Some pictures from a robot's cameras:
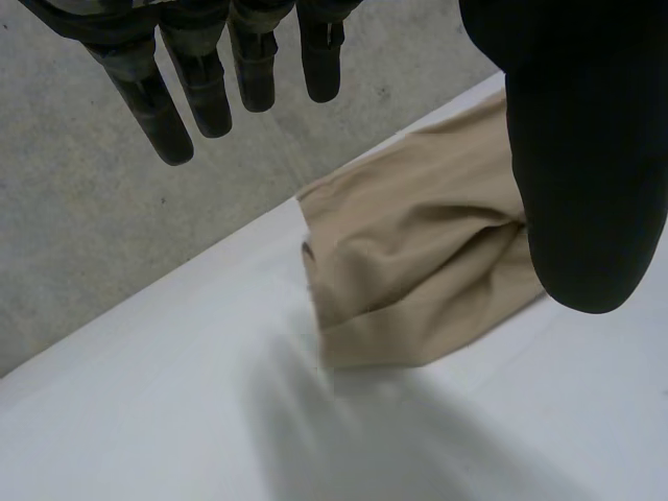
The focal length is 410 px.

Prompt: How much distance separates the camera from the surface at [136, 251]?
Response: about 63.0 centimetres

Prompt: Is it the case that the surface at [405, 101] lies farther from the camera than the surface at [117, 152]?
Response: yes

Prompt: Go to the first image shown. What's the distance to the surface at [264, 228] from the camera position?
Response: about 64.1 centimetres

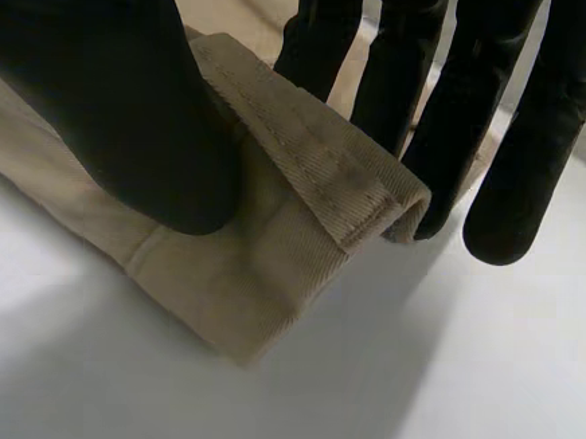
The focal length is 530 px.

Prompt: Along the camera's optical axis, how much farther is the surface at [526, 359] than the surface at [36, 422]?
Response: about 11.4 centimetres

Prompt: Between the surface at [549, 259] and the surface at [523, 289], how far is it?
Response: about 5.3 centimetres

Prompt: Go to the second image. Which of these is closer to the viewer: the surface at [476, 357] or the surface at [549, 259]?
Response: the surface at [476, 357]

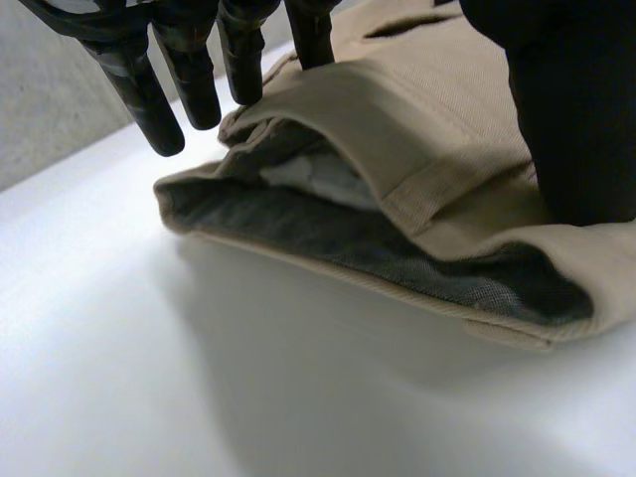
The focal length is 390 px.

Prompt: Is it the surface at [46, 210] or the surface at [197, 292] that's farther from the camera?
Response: the surface at [46, 210]

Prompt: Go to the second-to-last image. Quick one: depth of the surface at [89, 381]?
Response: about 23.0 centimetres

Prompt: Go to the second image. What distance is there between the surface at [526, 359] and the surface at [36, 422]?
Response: about 27.8 centimetres

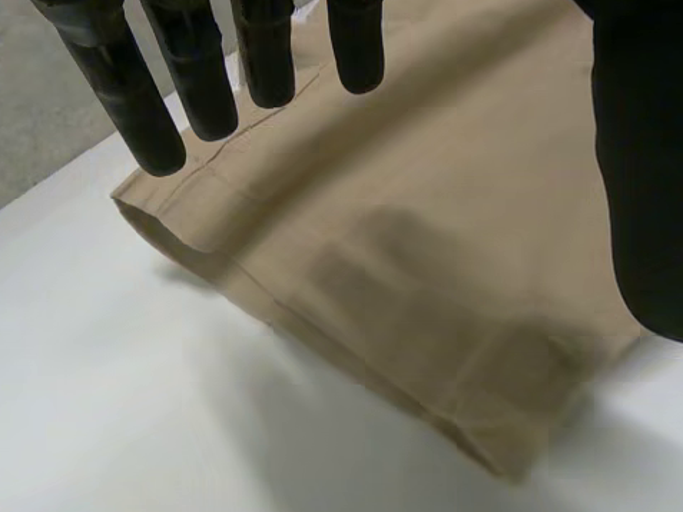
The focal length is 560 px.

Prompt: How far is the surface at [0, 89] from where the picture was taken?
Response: about 63.1 centimetres

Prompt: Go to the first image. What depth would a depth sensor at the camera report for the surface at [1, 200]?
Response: about 54.9 centimetres

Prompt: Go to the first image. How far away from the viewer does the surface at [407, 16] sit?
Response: about 72.1 centimetres

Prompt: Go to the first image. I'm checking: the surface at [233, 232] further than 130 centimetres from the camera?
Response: no

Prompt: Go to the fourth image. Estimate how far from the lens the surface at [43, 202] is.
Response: about 61.2 centimetres

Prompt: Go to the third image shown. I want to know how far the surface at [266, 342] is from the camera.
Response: about 24.9 centimetres

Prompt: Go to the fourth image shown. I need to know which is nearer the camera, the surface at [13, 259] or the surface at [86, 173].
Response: the surface at [13, 259]

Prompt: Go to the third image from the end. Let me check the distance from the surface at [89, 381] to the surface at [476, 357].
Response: about 21.7 centimetres

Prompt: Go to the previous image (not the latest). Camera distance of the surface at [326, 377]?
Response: about 22.6 centimetres

